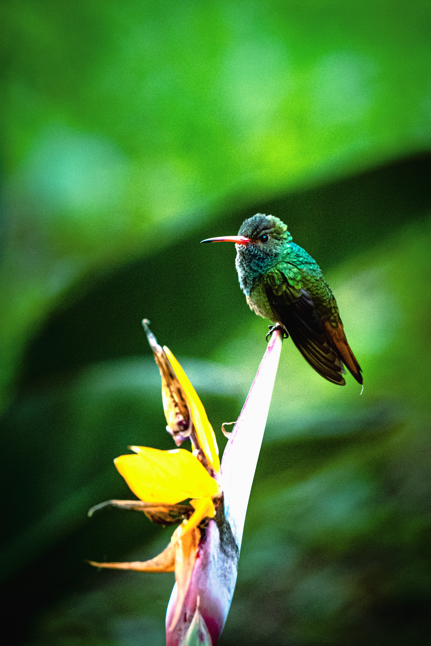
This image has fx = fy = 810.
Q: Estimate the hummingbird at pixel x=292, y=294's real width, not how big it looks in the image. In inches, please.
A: 1.3 in
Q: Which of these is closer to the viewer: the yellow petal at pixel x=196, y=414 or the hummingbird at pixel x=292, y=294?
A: The yellow petal
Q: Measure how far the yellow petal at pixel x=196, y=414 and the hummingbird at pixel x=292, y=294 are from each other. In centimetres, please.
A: 8.5 cm
